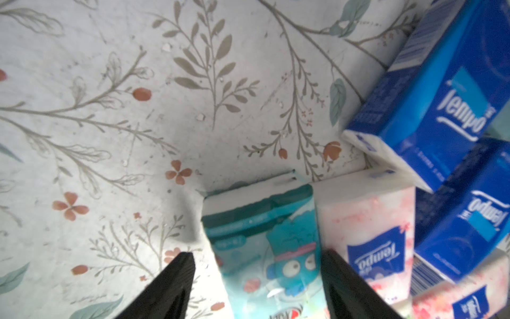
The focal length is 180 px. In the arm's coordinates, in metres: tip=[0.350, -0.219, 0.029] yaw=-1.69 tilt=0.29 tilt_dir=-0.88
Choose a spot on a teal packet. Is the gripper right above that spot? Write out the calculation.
Teal packet: at (262, 229)
Where the gripper would land: (254, 260)
Gap right in the picture ≈ 0.002 m
Gap up in the picture ≈ 0.025 m
Picture right, in the arm's axes = (cos(yaw), sin(yaw)) = (cos(-1.69), sin(-1.69)) = (-0.119, -0.993)
Picture up, in the arm's axes = (-sin(yaw), cos(yaw)) = (0.993, -0.119)
Move = gap right * picture right + gap up * picture up = 0.002 * (-0.119, -0.993) + 0.025 * (0.993, -0.119) = (0.025, -0.005) m
Goal = tip + move = (0.350, -0.219) + (0.025, -0.005) = (0.375, -0.224) m
Length of the move = sqrt(0.025^2 + (-0.005)^2) = 0.025 m
Lined up (within 0.02 m)? 0.025 >= 0.02, so no
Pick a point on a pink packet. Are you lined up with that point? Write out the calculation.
Pink packet: at (364, 221)
Where the gripper would land: (254, 260)
Gap right in the picture ≈ 0.051 m
Gap up in the picture ≈ 0.024 m
Picture right, in the arm's axes = (cos(yaw), sin(yaw)) = (cos(-1.69), sin(-1.69)) = (-0.119, -0.993)
Picture up, in the arm's axes = (-sin(yaw), cos(yaw)) = (0.993, -0.119)
Move = gap right * picture right + gap up * picture up = 0.051 * (-0.119, -0.993) + 0.024 * (0.993, -0.119) = (0.018, -0.053) m
Goal = tip + move = (0.350, -0.219) + (0.018, -0.053) = (0.368, -0.272) m
Length of the move = sqrt(0.018^2 + (-0.053)^2) = 0.056 m
Lined up (within 0.02 m)? 0.056 >= 0.02, so no
